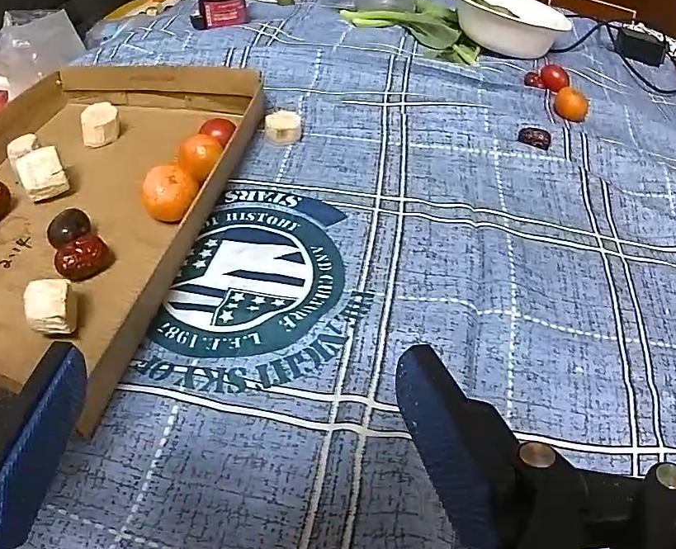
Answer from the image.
Seen from the camera, the date @ (534, 138) lies at a depth of 37 centimeters.
Of the loose tangerine @ (571, 103) and the black adapter @ (644, 45), nearest the camera position is the loose tangerine.
The surface at (641, 310) lies at roughly 27 centimeters from the camera.
The straight-line distance between the dark jar @ (223, 4) and the surface at (641, 310) is 53 centimeters.
Looking at the surface at (225, 130) and the white bowl @ (508, 21), what sits nearer the lens is the surface at (225, 130).
The dark jar @ (223, 4) appears at a camera distance of 52 centimeters.
In this image, the depth of the surface at (574, 11) is roughly 91 centimeters.
